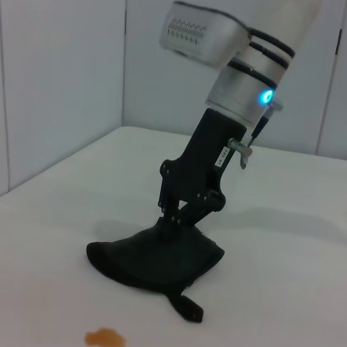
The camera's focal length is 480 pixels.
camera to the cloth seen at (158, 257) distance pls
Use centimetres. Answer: Approx. 50.5 centimetres
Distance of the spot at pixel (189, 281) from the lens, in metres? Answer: Approx. 0.483 metres
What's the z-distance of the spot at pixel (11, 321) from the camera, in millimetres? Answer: Approx. 416 millimetres
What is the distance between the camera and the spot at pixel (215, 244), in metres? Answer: Approx. 0.542 metres
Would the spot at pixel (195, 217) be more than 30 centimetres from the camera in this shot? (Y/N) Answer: Y
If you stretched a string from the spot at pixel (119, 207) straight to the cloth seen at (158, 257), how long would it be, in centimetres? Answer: Approx. 15.2 centimetres
